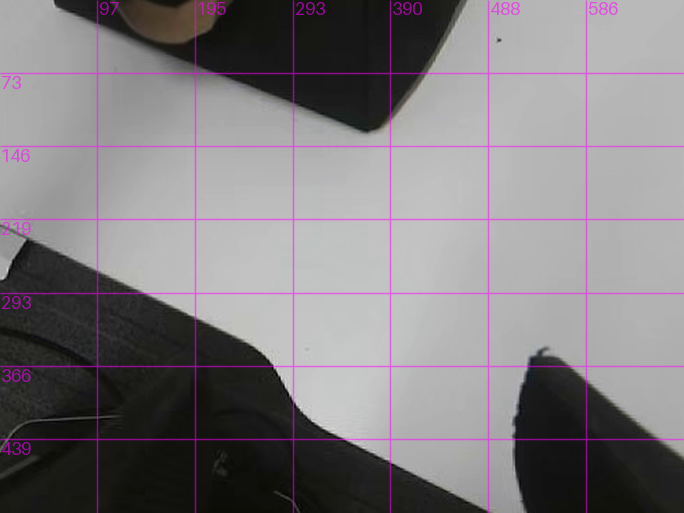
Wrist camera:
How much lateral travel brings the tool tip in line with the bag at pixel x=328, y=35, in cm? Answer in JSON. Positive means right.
{"right_cm": -1.4}

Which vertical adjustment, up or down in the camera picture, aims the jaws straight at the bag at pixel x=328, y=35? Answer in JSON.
{"estimate": "up"}

